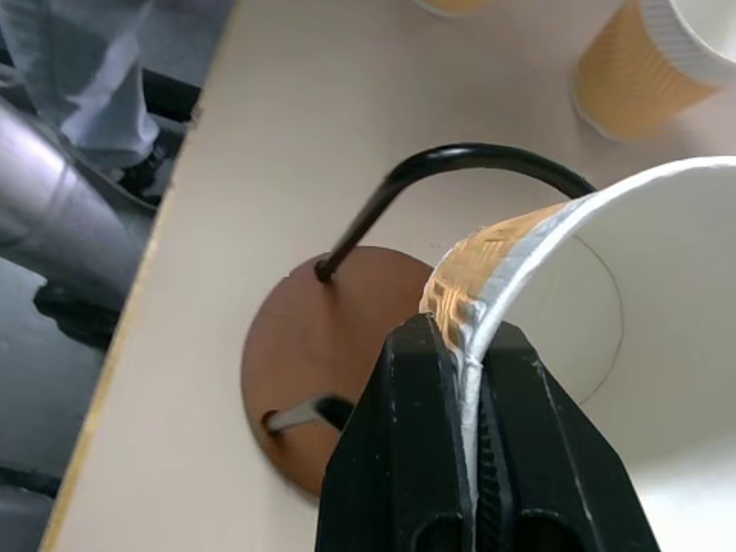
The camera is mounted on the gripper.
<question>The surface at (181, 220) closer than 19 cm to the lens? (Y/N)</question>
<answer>N.</answer>
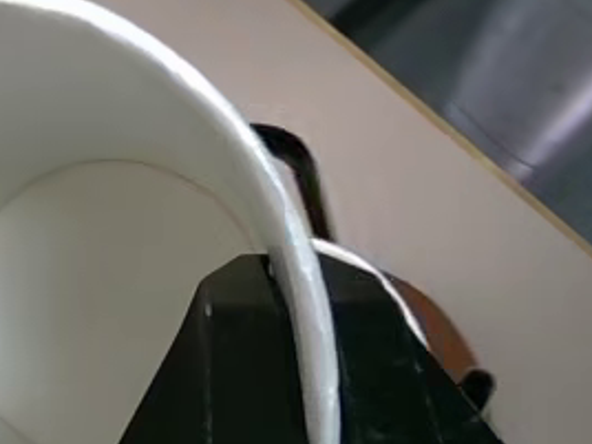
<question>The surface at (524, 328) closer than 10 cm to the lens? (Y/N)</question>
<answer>N.</answer>
